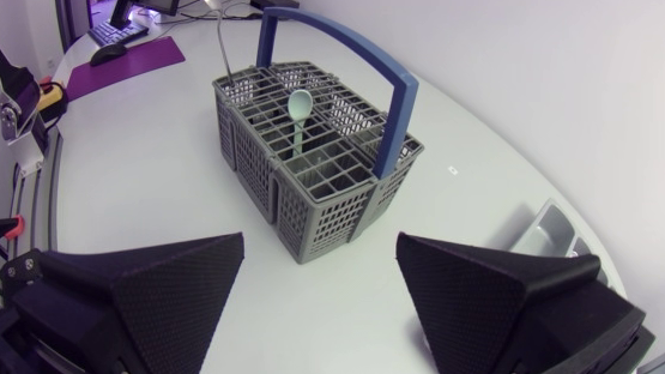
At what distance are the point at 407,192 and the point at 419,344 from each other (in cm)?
22.0

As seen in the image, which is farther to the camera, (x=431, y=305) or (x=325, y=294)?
(x=325, y=294)

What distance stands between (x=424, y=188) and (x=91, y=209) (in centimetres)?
49.3

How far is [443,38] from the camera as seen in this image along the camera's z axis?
60.4 centimetres

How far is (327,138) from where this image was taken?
258 millimetres

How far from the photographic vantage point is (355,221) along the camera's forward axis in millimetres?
269

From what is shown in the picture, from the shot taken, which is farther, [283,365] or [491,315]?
[283,365]

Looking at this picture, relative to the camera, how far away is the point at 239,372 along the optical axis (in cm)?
20.2

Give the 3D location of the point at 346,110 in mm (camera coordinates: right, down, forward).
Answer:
(16, -84, 292)

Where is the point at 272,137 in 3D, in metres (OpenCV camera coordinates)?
(-0.055, -0.046, 0.245)

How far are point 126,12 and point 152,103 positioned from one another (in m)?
0.272

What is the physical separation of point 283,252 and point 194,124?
0.274 meters

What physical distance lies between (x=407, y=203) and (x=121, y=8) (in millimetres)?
444

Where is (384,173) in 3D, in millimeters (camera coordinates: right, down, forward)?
(43, -11, 224)

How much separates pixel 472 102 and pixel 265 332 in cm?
68.7

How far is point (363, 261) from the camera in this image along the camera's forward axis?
30.9cm

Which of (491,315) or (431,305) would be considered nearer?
(491,315)

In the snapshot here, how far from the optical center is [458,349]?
0.201 feet

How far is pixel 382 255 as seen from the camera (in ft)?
1.045

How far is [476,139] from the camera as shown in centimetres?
54.5

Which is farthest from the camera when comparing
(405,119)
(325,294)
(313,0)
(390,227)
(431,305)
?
(313,0)

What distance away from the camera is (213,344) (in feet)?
0.701

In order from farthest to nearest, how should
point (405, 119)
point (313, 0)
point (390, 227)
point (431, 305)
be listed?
point (313, 0) > point (390, 227) > point (405, 119) > point (431, 305)
